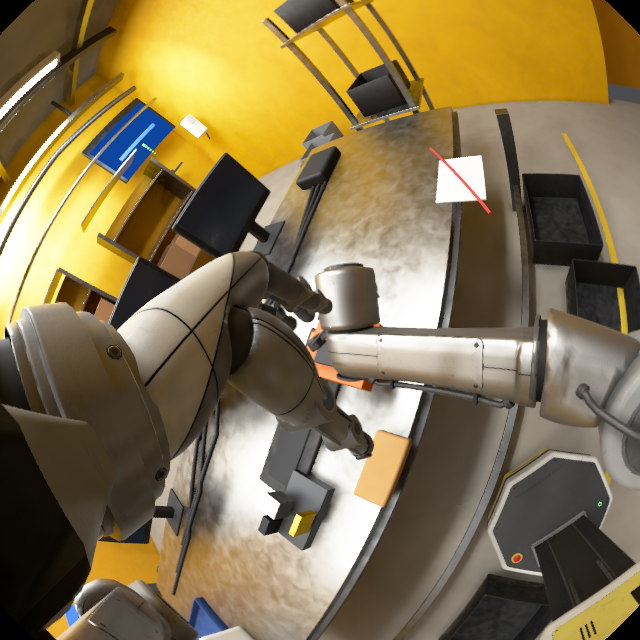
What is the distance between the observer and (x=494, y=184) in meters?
1.445

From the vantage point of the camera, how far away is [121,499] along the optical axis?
3.0cm

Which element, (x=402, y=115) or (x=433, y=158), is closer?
(x=433, y=158)

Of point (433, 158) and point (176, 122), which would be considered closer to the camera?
point (433, 158)

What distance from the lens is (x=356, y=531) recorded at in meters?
0.501

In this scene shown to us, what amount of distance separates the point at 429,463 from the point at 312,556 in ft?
2.714

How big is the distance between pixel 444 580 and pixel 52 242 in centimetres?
538.9

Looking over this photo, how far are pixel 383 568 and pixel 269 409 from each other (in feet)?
5.313

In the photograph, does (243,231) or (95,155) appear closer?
(243,231)

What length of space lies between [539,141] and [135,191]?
4.707 metres

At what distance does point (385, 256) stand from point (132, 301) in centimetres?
96.0

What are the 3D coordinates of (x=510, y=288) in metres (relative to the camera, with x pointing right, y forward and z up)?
(1.078, 1.179, 0.178)

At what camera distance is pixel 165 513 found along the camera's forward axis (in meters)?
0.887

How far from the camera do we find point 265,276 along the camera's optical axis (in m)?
0.120

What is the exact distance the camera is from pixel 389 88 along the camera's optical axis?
1.023 metres

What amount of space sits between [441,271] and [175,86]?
15.632 feet

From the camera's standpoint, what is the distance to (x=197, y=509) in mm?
859

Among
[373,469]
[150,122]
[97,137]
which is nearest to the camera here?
[373,469]

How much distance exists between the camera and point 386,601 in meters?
0.792

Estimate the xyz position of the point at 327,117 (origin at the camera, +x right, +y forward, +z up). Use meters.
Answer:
(0.103, 2.786, 2.778)

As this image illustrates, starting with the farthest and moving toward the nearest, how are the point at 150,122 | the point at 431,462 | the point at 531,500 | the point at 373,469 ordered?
the point at 150,122 → the point at 431,462 → the point at 531,500 → the point at 373,469

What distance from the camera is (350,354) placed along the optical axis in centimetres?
29.0

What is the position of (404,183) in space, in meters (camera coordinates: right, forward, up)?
(0.336, 0.892, 0.543)
